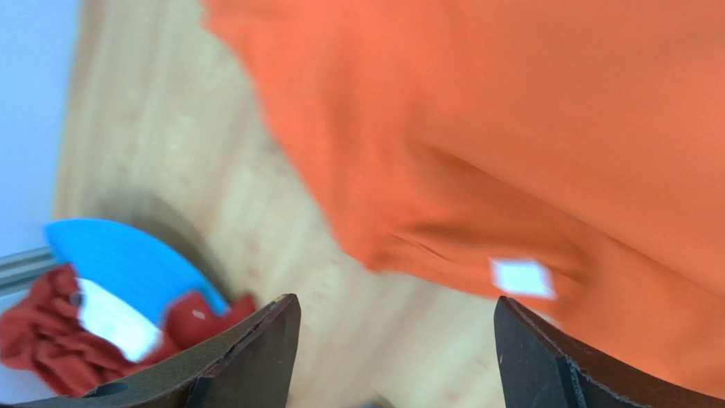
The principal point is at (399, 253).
How would the fingertips need to move, in m along the camera axes x right, y down, z forward, to reach the white label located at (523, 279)? Give x, y, z.
(0.076, -0.003, 0.123)
